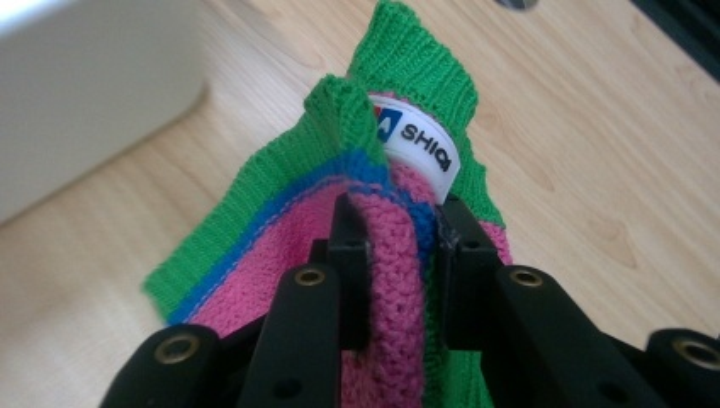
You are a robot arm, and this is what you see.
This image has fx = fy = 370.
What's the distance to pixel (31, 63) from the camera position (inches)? 4.5
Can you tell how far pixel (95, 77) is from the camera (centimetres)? 13.5
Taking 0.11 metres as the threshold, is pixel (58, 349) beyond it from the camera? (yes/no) yes
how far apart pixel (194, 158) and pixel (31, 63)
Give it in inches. 2.9
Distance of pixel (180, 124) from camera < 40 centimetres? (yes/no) yes
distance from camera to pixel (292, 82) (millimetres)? 206
